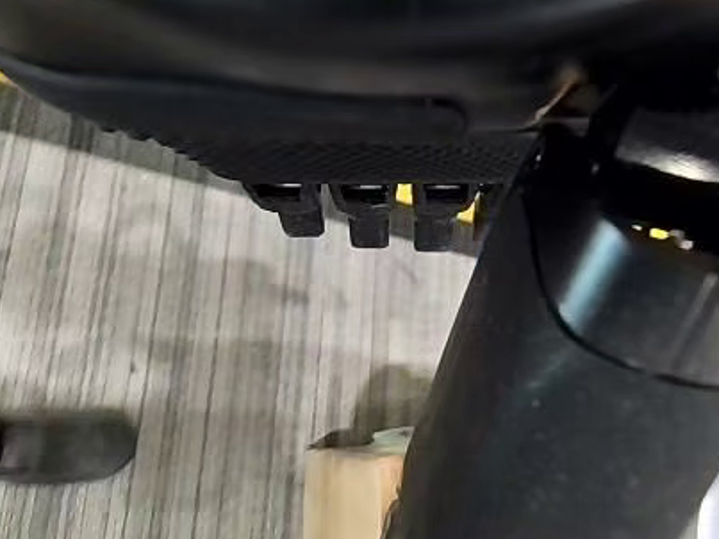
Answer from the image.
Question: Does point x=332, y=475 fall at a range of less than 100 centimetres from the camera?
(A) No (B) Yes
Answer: B

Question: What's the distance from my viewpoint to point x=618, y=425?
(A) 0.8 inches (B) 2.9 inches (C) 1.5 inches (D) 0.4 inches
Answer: B

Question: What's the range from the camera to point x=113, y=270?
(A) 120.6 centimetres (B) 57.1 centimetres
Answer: B

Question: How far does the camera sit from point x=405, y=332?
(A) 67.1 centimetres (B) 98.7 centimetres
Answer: A

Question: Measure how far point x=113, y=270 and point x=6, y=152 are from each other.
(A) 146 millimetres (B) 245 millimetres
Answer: A

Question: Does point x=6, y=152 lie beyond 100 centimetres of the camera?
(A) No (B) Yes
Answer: A

